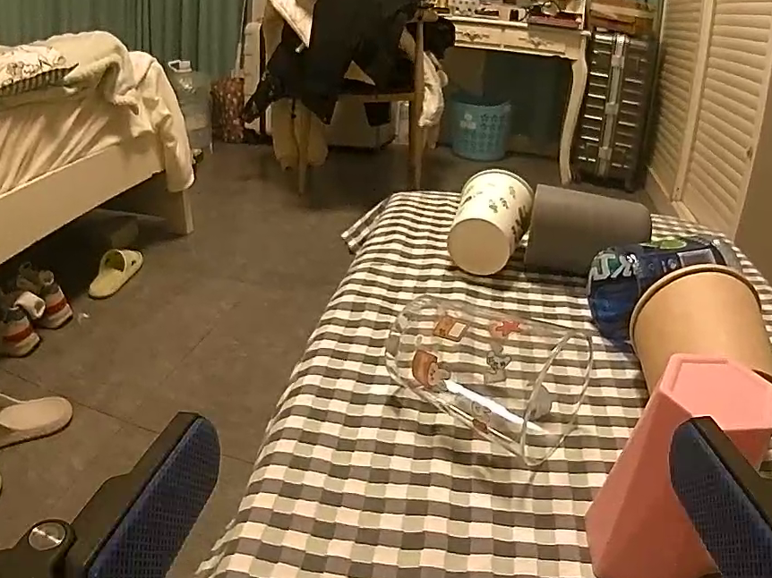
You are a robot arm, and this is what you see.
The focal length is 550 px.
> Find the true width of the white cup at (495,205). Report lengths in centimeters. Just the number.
5.6
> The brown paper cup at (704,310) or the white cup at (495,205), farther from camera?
white cup
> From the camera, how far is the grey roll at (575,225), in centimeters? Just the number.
43.7
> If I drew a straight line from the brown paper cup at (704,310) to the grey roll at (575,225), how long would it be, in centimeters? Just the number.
17.3
